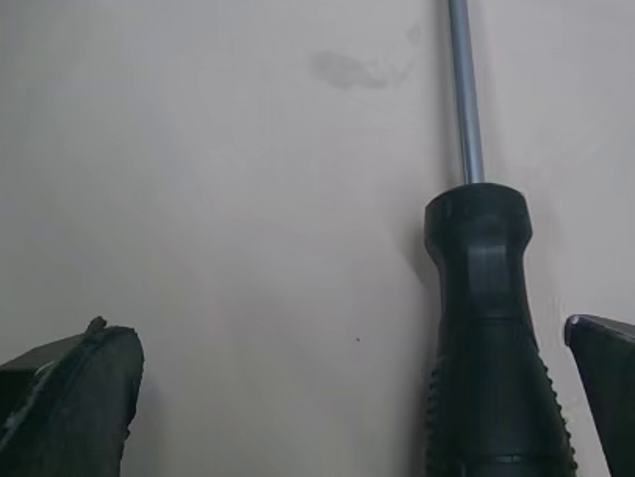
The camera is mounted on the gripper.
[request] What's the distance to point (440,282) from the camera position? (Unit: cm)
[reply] 11
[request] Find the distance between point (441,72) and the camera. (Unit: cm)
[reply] 13
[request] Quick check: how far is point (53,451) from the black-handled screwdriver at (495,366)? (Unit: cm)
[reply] 6
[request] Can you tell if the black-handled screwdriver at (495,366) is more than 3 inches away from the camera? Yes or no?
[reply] yes
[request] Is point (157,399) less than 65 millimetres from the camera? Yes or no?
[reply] no
